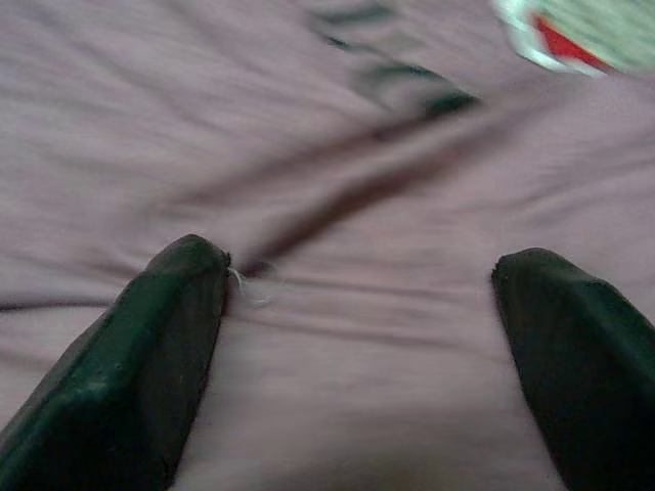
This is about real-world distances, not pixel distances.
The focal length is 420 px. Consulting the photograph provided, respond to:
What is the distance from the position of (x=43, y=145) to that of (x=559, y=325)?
5.07 inches

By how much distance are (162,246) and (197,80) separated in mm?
60

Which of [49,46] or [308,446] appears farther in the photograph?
[49,46]

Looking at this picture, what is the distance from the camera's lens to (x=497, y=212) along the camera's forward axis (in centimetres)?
11.8

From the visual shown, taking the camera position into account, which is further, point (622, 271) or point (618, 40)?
point (618, 40)

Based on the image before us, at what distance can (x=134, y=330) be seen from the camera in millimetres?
62

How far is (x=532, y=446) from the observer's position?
8.4 centimetres

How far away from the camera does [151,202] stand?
0.344 ft

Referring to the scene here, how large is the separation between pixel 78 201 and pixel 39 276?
0.067 feet

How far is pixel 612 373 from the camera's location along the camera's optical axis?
0.202ft

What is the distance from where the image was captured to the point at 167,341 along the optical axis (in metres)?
0.066

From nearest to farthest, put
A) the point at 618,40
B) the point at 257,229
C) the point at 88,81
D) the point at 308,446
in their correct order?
1. the point at 308,446
2. the point at 257,229
3. the point at 88,81
4. the point at 618,40

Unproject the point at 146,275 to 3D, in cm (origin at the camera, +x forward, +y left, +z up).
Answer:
(7.3, 3.1, -0.6)

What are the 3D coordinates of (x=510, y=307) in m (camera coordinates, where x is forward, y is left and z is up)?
(0.089, -0.039, -0.014)

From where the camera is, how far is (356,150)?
117mm

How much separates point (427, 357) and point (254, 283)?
0.144ft

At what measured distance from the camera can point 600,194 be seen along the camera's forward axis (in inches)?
5.06

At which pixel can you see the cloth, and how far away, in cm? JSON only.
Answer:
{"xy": [338, 205], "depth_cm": 10.9}
